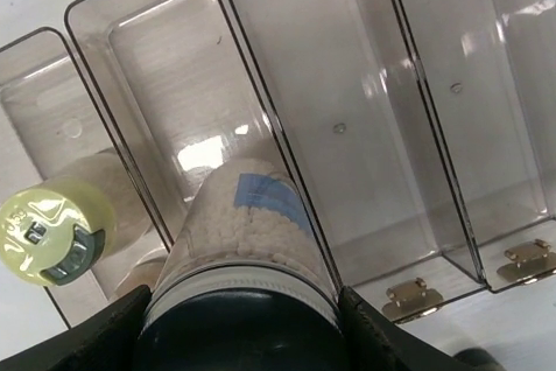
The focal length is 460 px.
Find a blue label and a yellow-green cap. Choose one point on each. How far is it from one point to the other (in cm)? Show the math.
Blue label: at (272, 197), depth ≈ 17.5 cm
Yellow-green cap: at (50, 231), depth ≈ 20.7 cm
Difference across the image ≈ 10.1 cm
Depth difference = 20.7 - 17.5 = 3.2 cm
Distance = √(difference across the image² + depth difference²) = √(10.1² + 3.2²) = 10.6 cm
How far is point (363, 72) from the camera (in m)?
0.29
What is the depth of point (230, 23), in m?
0.27
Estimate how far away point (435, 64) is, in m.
0.29
